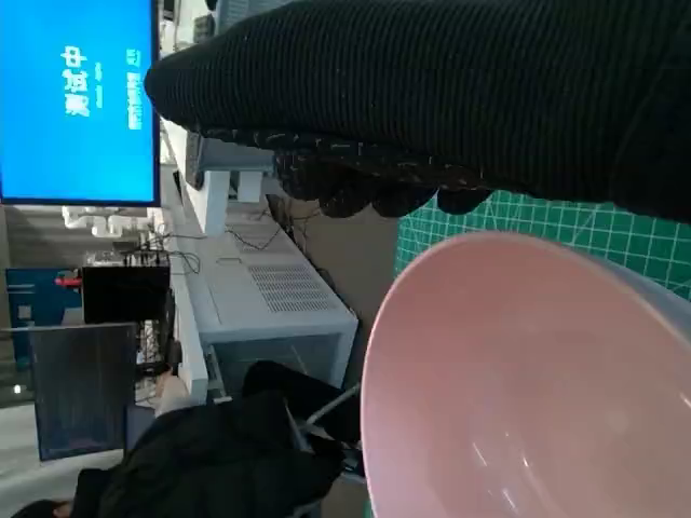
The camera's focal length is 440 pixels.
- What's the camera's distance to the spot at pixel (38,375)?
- Around 1.72 m.
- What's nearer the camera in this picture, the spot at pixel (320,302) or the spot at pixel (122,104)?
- The spot at pixel (122,104) is the nearer one.
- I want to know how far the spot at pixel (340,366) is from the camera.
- It's roughly 2.09 m from the lens.
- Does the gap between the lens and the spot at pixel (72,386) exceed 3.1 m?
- nope
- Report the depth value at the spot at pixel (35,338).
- The camera is 1.67 m from the spot at pixel (35,338).
